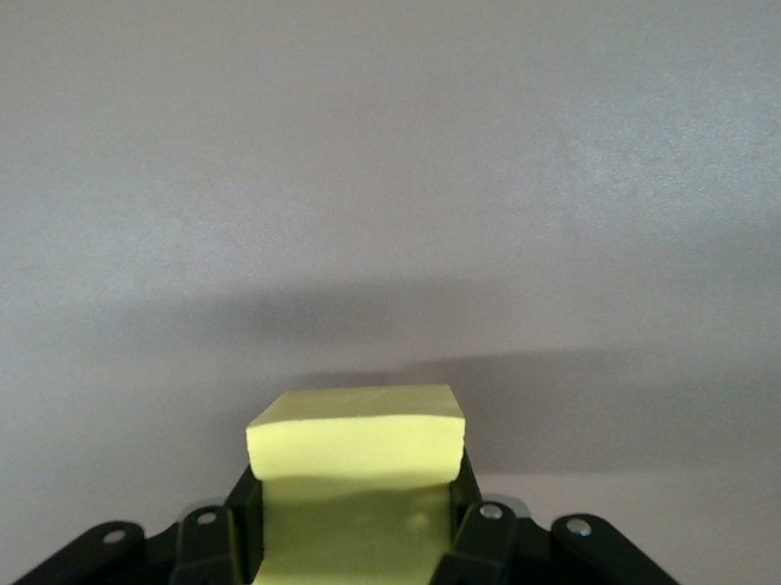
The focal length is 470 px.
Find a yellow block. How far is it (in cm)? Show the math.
Location: (356, 463)
Edges: (264, 488), (447, 484)
Size in the image = √((447 − 264)² + (488 − 484)²) = 183 px
True size ≈ 5.2 cm
Depth = focal length × true size ÷ size in the image = 470 × 5.2 ÷ 183 = 13.4 cm
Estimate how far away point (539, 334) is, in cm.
23.1
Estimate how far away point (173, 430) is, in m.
0.275
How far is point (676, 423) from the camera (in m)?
0.225
